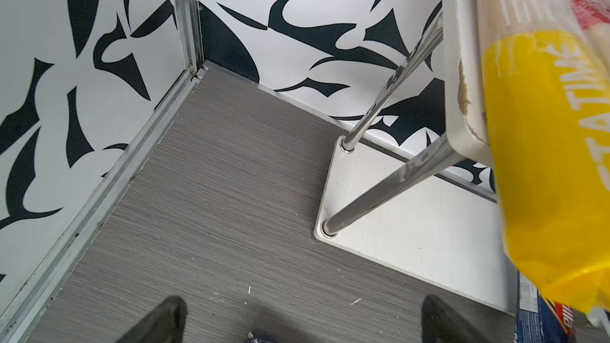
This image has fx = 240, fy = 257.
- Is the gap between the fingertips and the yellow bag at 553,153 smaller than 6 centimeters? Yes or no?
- No.
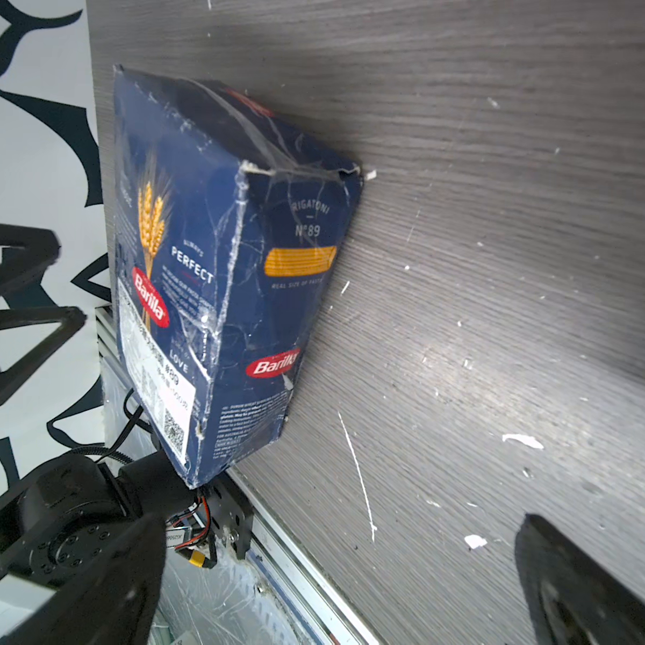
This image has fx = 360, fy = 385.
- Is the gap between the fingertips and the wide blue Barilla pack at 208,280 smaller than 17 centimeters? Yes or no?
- Yes.
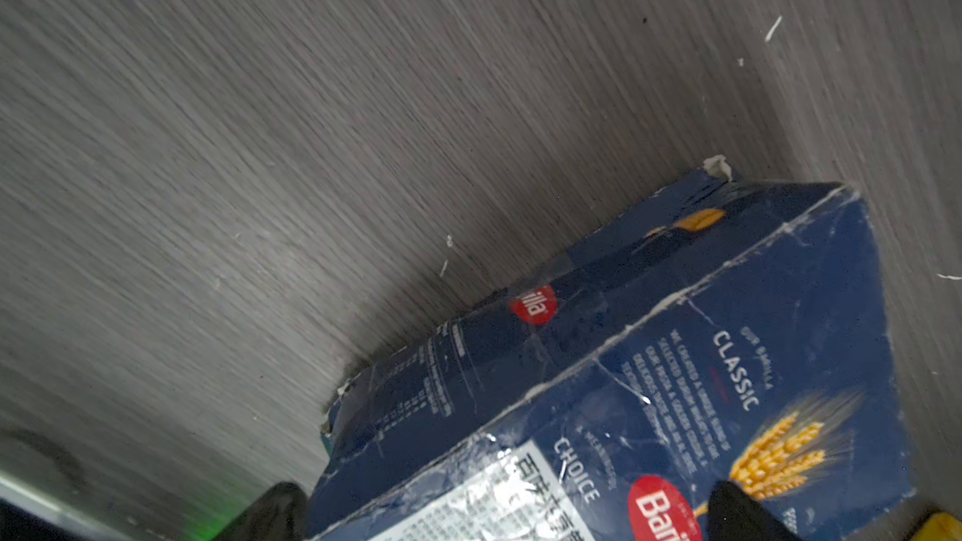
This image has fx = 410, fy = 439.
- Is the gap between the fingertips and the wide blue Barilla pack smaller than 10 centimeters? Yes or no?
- Yes.
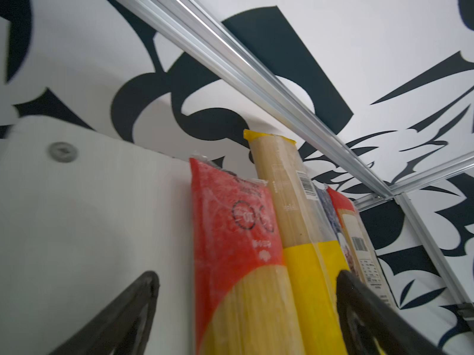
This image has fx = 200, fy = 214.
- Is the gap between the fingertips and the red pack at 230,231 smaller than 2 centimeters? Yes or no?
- No.
